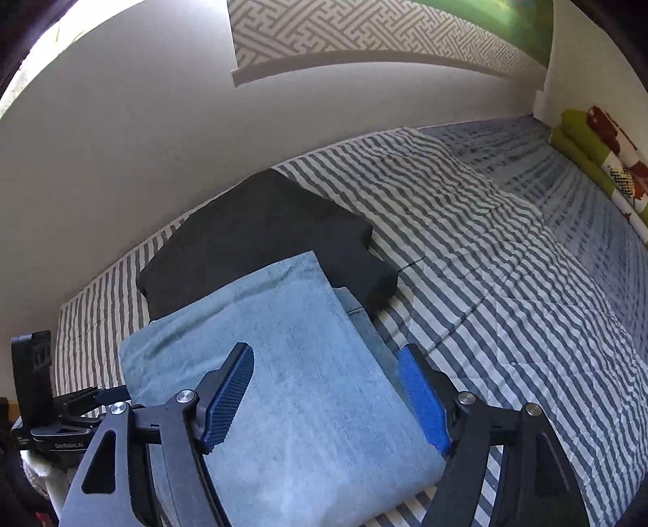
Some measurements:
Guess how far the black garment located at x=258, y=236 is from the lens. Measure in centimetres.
28.8
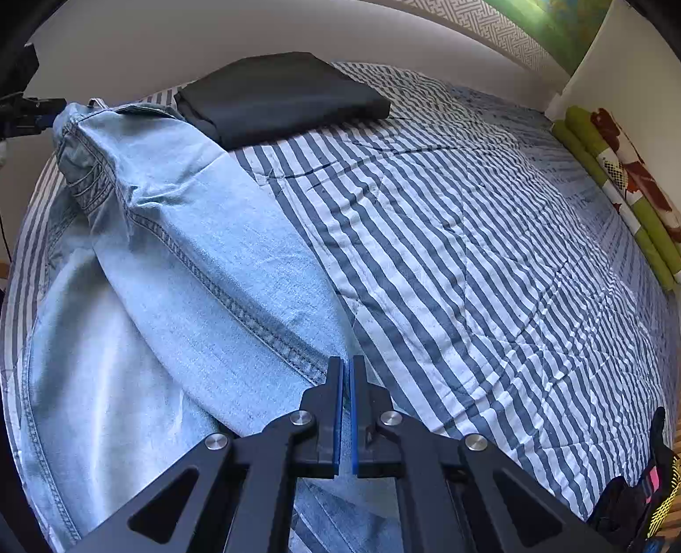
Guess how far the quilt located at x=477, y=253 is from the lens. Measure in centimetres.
26.0
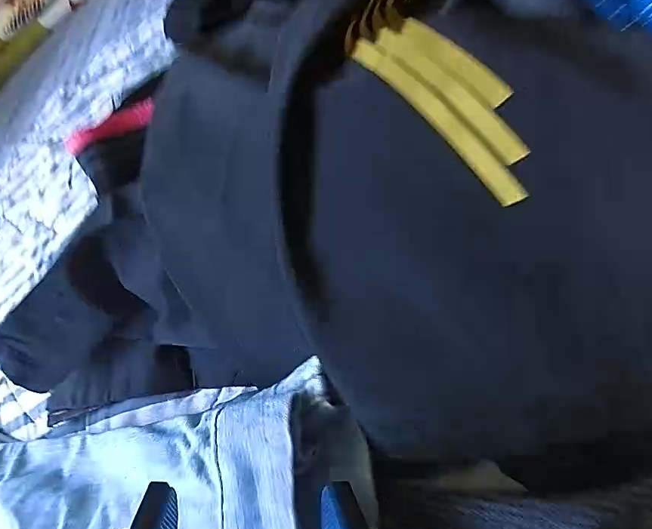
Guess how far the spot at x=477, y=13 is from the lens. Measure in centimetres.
12.0
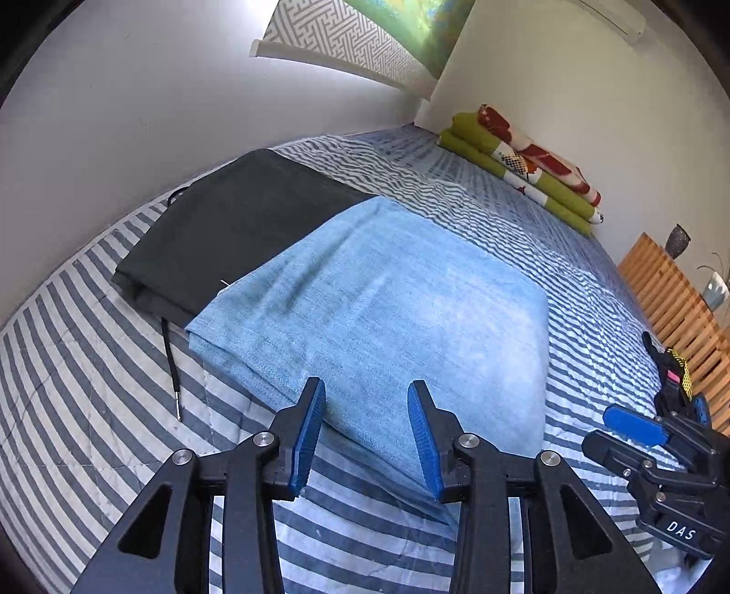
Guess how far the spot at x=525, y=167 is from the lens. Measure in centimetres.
111.6
